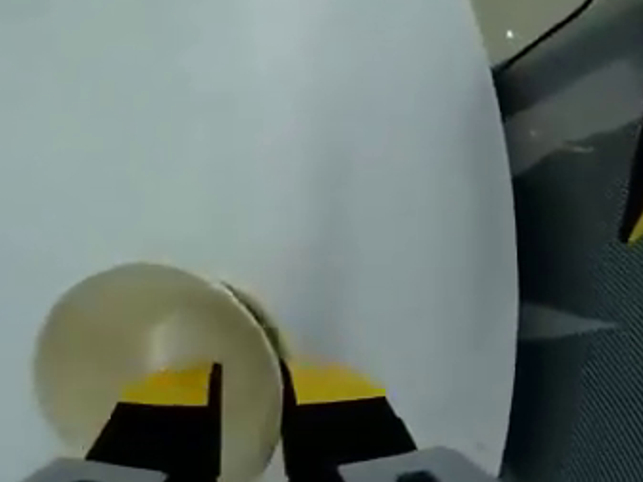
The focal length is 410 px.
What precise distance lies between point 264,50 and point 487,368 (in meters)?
0.29

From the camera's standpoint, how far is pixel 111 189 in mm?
239

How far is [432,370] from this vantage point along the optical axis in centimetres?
25.7

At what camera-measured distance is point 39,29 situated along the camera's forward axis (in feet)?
0.81

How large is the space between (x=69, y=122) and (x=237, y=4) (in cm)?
16.5

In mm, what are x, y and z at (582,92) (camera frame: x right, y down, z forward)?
(243, -116, 290)

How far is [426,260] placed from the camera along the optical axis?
26.9 centimetres

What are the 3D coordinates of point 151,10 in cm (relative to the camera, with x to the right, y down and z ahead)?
(-13.4, -18.6, 26.8)

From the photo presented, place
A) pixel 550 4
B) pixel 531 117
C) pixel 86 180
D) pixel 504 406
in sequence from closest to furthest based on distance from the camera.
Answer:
pixel 86 180 < pixel 504 406 < pixel 531 117 < pixel 550 4

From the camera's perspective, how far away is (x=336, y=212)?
0.26 metres

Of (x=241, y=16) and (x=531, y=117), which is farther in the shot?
(x=531, y=117)

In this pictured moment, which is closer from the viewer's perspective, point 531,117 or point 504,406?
point 504,406

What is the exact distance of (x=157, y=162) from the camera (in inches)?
9.77

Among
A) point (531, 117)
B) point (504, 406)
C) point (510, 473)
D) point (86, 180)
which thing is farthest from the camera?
point (531, 117)

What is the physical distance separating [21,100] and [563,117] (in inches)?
18.30

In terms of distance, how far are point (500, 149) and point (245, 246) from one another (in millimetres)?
211

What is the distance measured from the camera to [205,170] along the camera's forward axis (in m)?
0.25

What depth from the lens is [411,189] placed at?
0.906 feet

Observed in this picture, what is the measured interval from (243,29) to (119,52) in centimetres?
10.0

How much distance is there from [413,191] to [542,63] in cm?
18.3

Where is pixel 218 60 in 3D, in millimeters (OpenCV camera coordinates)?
(-73, -133, 269)

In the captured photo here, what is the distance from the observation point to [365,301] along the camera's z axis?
10.11 inches

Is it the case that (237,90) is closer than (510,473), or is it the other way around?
(237,90)
